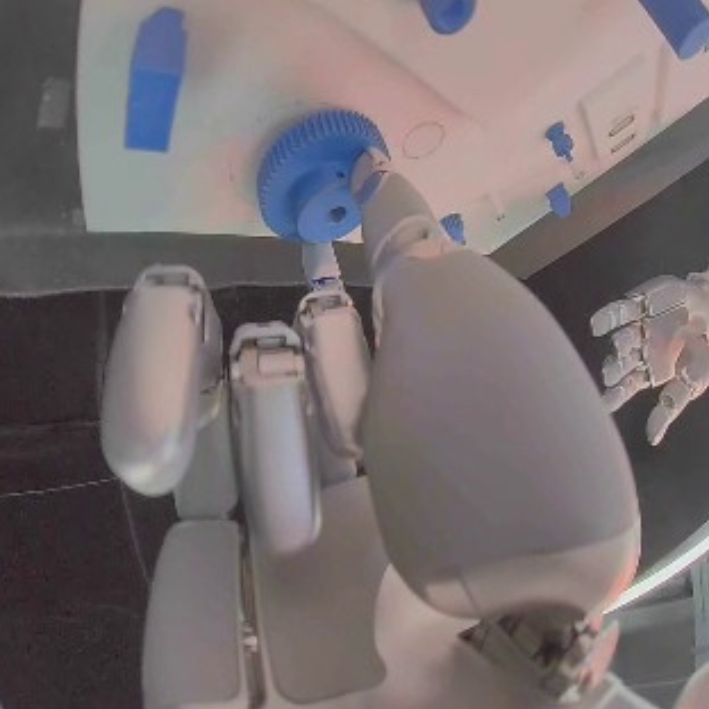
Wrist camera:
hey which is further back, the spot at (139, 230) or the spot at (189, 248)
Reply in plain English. Farther: the spot at (189, 248)
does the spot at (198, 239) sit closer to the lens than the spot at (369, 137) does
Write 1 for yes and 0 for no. 0
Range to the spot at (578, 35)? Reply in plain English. It's 75 mm away.
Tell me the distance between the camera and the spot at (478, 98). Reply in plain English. The depth is 104 mm.
